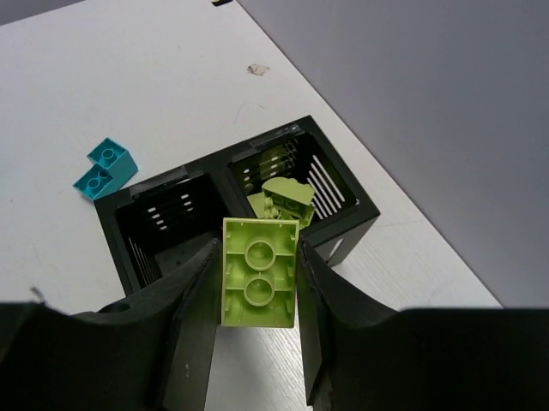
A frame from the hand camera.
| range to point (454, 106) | 301 mm |
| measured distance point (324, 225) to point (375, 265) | 155 mm |
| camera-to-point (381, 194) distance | 411 mm |
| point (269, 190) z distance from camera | 312 mm |
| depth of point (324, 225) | 247 mm |
